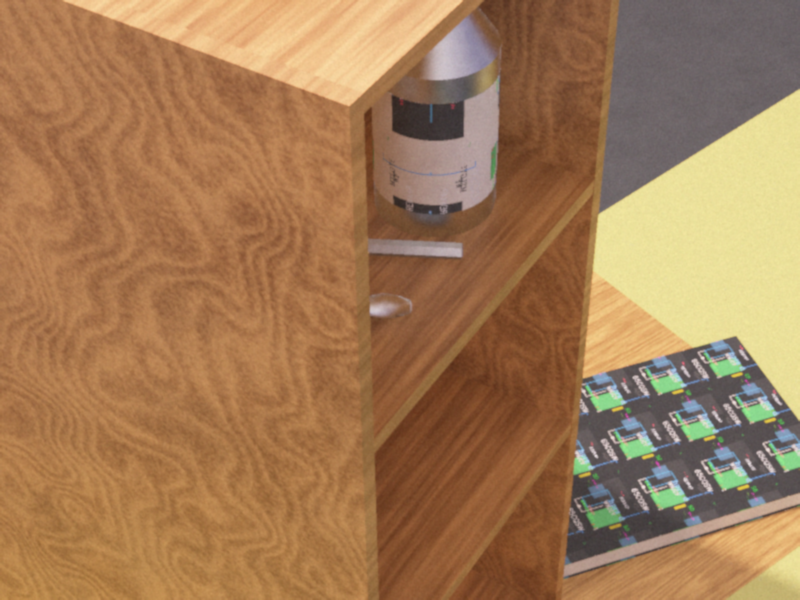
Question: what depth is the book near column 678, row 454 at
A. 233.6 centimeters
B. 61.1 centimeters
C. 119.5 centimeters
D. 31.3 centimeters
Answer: C

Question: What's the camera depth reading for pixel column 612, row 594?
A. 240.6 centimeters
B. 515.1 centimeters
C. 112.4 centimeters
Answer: C

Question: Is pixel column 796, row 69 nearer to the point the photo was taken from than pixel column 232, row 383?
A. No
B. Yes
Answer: A

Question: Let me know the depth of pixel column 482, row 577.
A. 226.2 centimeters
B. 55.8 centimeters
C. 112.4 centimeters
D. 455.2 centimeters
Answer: C

